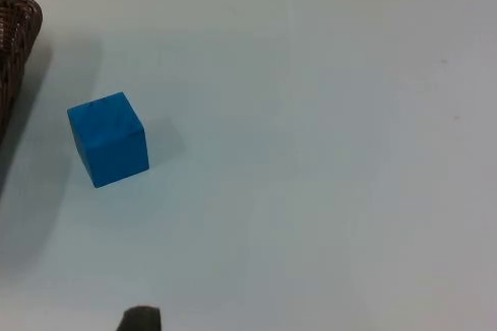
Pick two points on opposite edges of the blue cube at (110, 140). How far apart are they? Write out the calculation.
True size ~ 6.7 cm
Opposite edges: (97, 99), (123, 177)
Size in pixels = sqrt((123 - 97)**2 + (177 - 99)**2) = 82 px
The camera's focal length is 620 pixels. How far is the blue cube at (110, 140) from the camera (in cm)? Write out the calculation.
Depth = focal length * true size / size in pixels = 620 * 6.7 / 82 = 50.7 cm
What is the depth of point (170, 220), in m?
0.48
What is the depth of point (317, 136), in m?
0.53
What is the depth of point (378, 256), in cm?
45.1
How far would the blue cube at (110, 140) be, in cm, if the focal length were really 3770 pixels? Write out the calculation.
Depth = focal length * true size / size in pixels = 3770 * 6.7 / 82 = 308.0 cm
